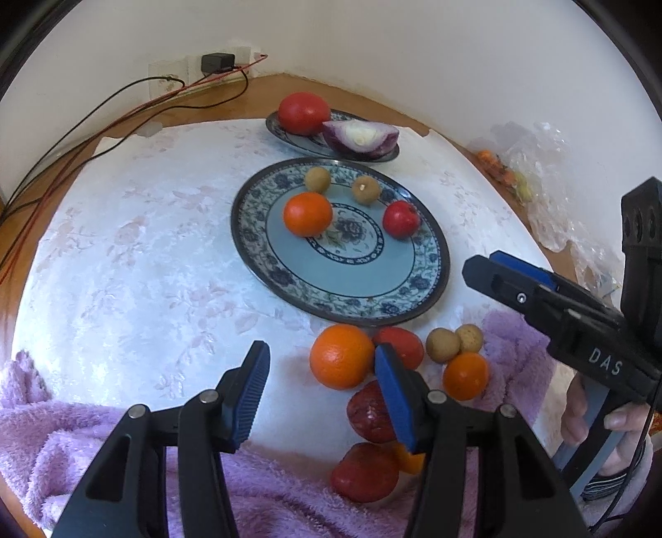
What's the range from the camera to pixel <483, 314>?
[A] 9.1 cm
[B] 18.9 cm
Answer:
[B]
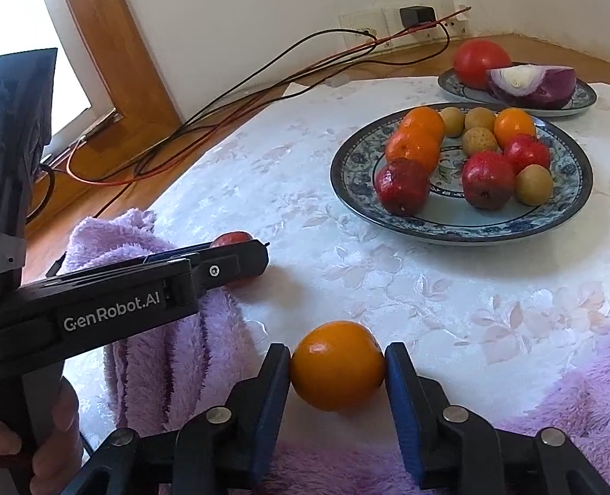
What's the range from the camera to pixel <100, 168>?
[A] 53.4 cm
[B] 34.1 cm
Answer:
[A]
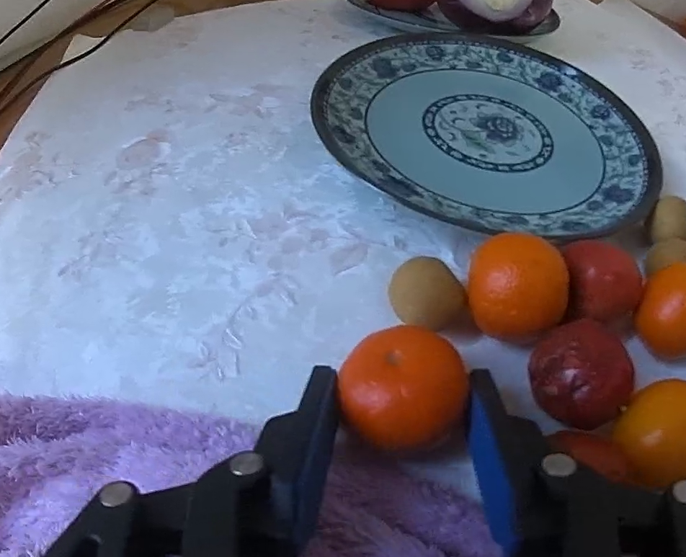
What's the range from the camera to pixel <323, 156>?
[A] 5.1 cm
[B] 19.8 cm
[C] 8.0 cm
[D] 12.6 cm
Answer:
[B]
